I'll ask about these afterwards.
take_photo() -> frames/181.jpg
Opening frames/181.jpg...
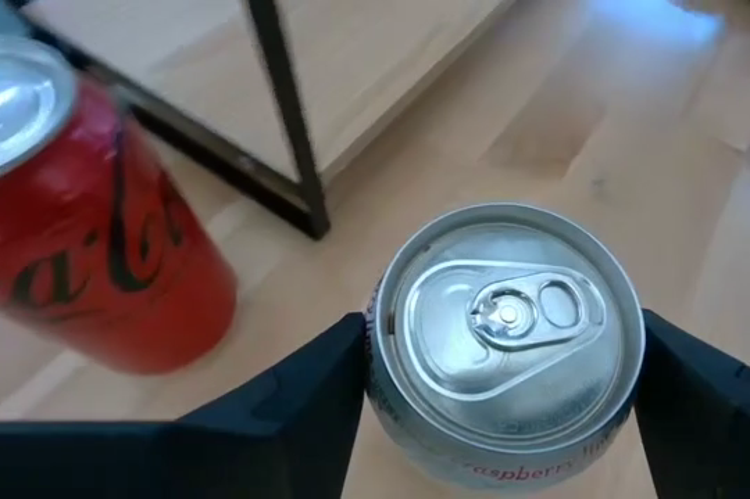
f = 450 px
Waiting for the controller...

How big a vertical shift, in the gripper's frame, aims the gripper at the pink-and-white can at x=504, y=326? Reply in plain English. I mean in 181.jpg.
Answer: That's 0.5 inches up, gripper frame.
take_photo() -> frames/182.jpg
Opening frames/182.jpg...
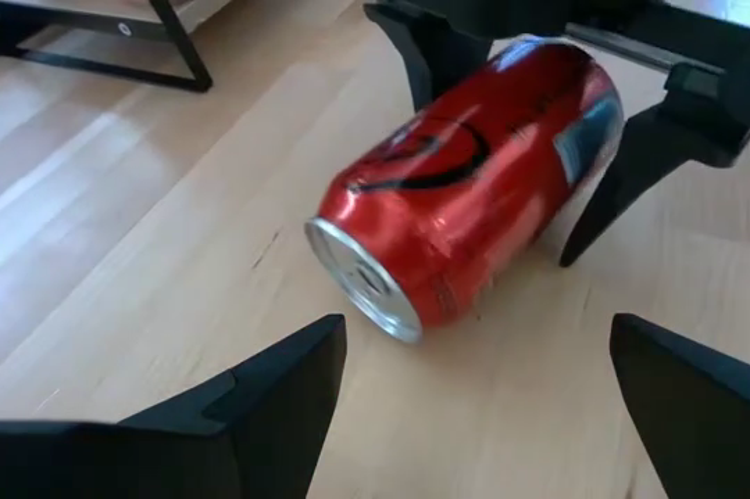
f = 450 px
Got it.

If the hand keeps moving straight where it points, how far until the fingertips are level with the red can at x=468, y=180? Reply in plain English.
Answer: Estimated 1.4 inches.
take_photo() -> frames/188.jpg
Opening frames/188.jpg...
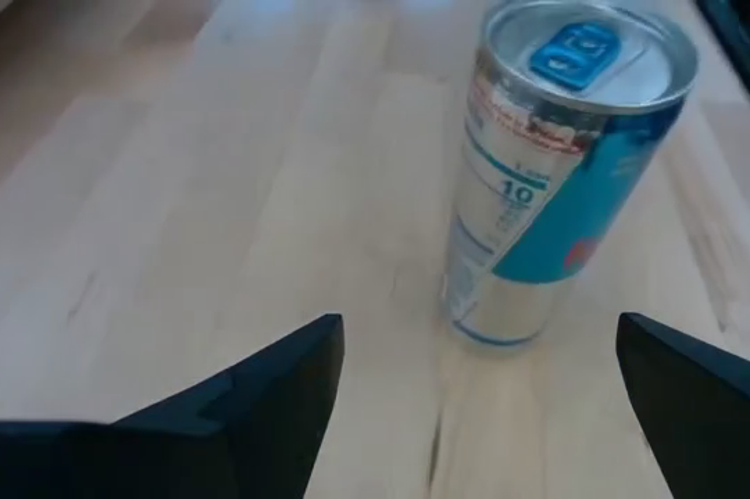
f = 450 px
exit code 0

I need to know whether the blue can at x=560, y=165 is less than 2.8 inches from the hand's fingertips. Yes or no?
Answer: yes
